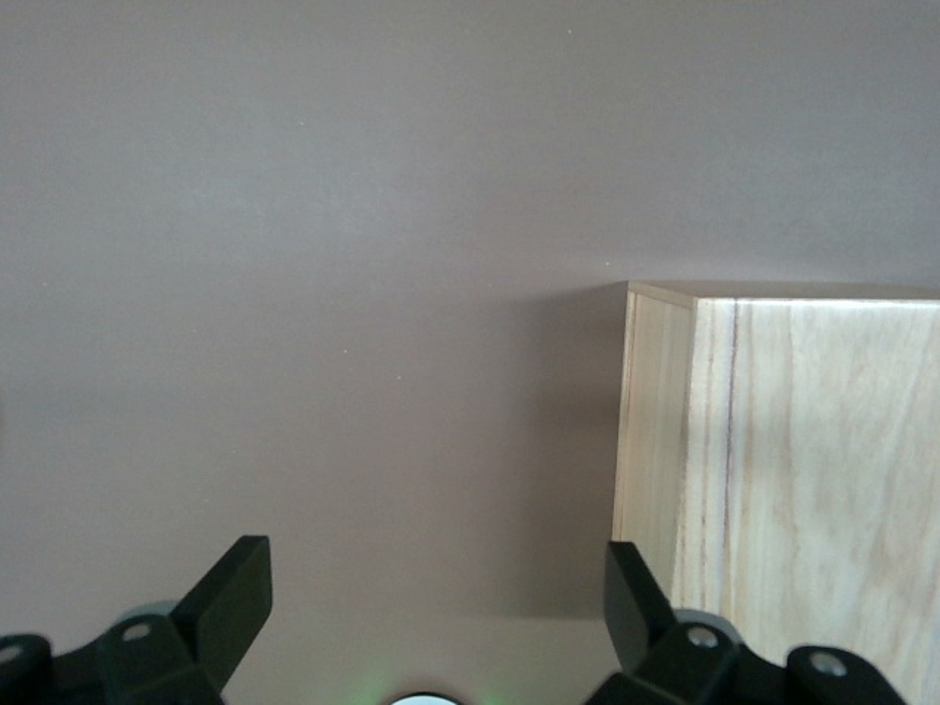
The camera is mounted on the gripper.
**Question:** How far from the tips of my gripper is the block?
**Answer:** Roughly 364 millimeters

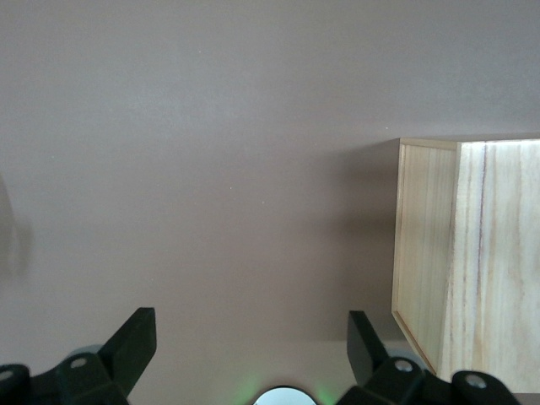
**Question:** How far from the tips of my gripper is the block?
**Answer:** Roughly 362 millimeters

